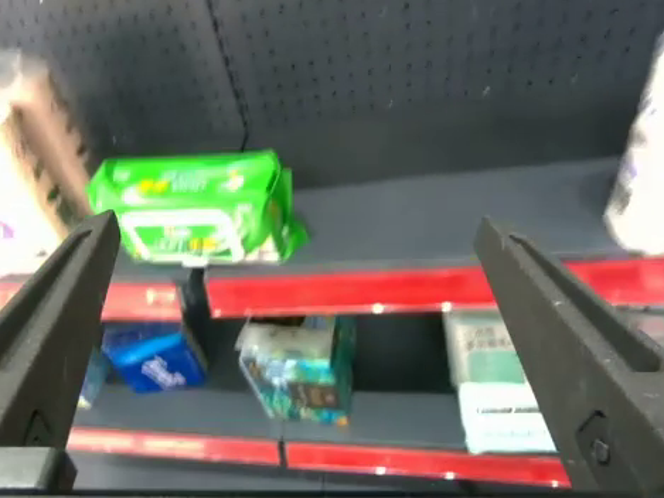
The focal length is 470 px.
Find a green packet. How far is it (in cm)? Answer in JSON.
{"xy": [201, 205], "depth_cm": 42.5}
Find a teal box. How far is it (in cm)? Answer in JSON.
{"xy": [296, 357], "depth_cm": 63.6}
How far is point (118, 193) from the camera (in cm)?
45.7
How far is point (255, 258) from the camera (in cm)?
47.4
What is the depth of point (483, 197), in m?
0.481
